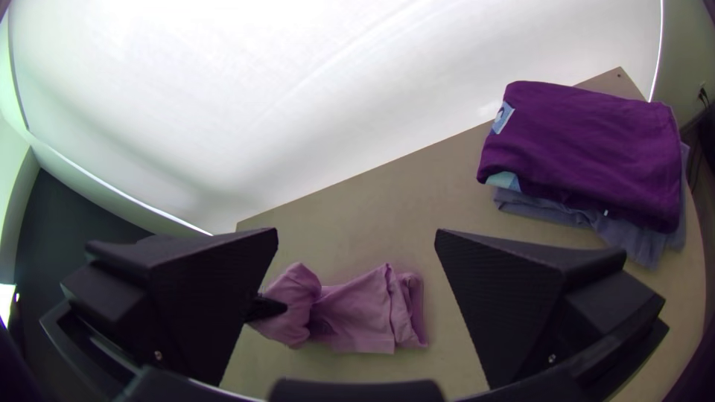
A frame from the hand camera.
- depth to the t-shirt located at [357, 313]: 39.4 centimeters
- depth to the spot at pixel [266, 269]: 9.2 centimeters
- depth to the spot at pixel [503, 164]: 29.7 centimeters
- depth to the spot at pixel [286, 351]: 46.8 centimeters
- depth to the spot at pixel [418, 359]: 30.2 centimeters
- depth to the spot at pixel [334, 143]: 55.0 centimeters
